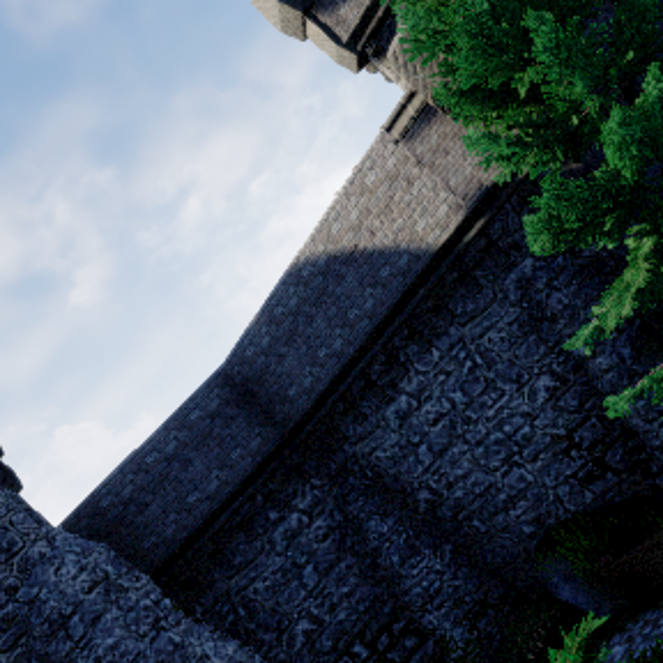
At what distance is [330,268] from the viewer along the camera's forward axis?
17604 mm

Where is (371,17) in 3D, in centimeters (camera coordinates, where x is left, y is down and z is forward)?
(-121, -813, 1937)

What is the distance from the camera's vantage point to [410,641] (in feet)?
64.0

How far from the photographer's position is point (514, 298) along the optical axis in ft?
52.6

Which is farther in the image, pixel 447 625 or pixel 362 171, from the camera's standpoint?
pixel 447 625

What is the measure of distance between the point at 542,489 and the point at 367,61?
40.7ft

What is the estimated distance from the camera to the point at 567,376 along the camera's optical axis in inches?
631

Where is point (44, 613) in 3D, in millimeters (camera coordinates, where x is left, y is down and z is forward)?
(5971, 6103, 16902)

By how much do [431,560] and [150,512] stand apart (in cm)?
734

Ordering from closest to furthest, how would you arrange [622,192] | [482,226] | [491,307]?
[622,192] < [482,226] < [491,307]

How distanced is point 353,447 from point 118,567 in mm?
6273

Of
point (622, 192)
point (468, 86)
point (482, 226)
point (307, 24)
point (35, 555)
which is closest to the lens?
point (622, 192)

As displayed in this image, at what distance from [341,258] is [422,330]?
254cm

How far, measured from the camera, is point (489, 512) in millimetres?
18440

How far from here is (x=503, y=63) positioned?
938 centimetres

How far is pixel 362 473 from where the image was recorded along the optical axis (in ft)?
65.8

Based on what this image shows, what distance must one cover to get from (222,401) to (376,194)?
7.42 metres

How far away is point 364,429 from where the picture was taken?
1948cm

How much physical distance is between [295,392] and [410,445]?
3303 mm

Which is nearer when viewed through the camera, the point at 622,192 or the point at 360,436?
the point at 622,192

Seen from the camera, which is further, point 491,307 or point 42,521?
point 42,521

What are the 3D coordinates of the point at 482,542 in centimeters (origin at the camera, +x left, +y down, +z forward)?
(-408, 557, 1891)

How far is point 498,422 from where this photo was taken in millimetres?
17375
